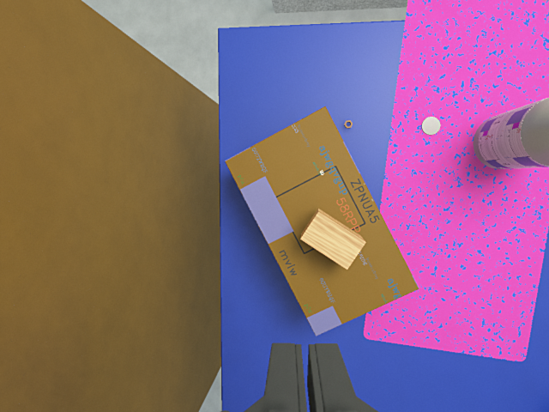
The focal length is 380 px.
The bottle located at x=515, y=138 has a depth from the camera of 375 millimetres.
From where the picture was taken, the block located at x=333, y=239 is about 371 millimetres away.
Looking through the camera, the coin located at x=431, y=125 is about 478 millimetres away.
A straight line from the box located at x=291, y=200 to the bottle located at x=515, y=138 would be 235 millimetres long.
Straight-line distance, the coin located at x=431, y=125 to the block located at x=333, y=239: 222 millimetres.
